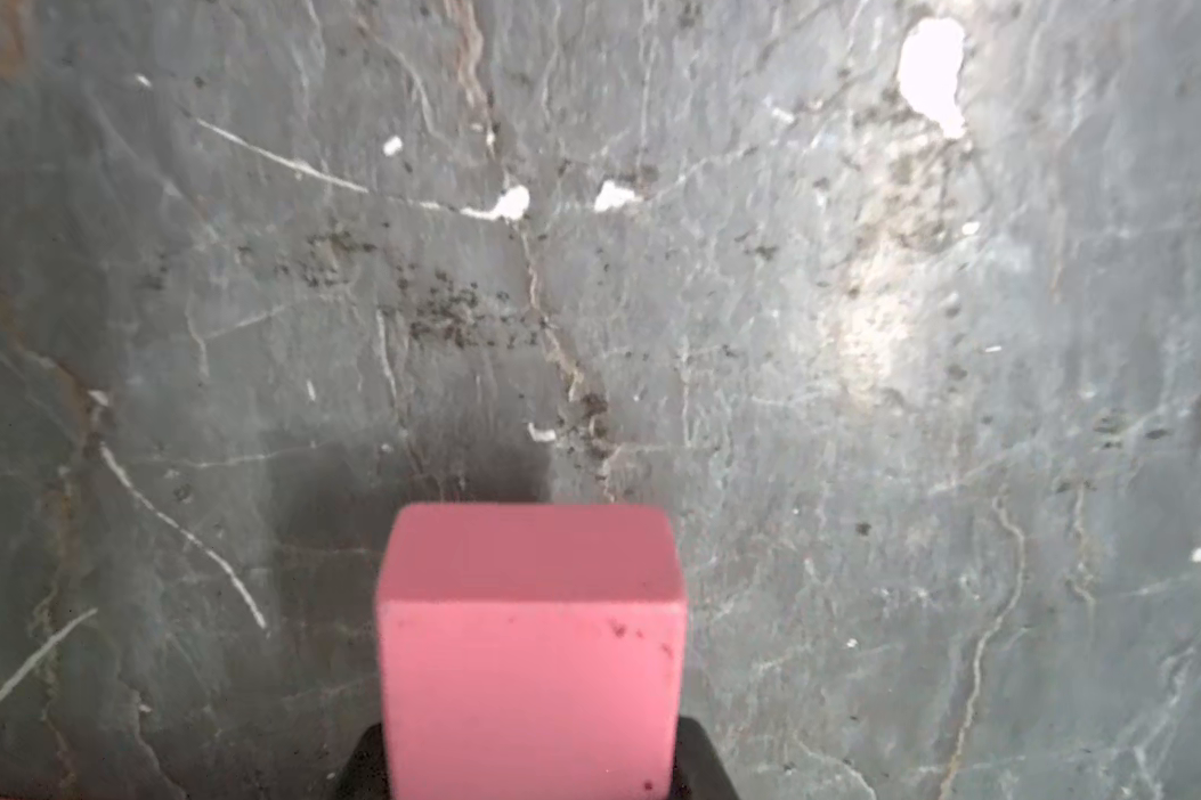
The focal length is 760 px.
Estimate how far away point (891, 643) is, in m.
0.112
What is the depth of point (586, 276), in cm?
9.4
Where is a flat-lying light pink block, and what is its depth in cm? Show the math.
Location: (562, 674)
Opposite edges: (389, 764), (671, 764)
Size in pixels = 671 - 389 = 282 px
Physical size ≈ 2.7 cm
Distance from the camera = focal length × physical size / size in pixels = 760 × 2.7 / 282 = 7.3 cm
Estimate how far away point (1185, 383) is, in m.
0.101
